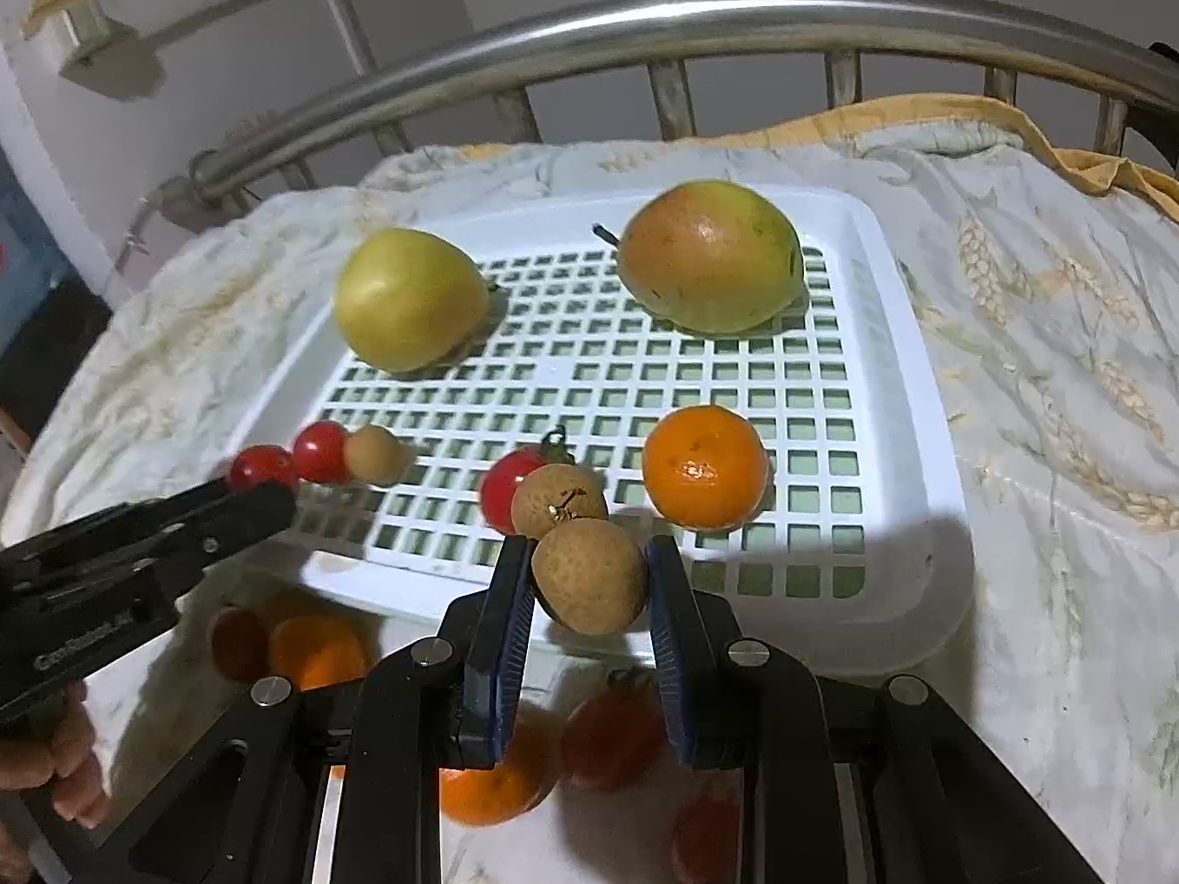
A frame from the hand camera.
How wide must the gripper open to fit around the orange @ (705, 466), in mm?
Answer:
41 mm.
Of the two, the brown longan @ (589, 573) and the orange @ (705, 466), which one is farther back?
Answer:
The orange.
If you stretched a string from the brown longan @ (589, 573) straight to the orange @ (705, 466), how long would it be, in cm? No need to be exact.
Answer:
6 cm.
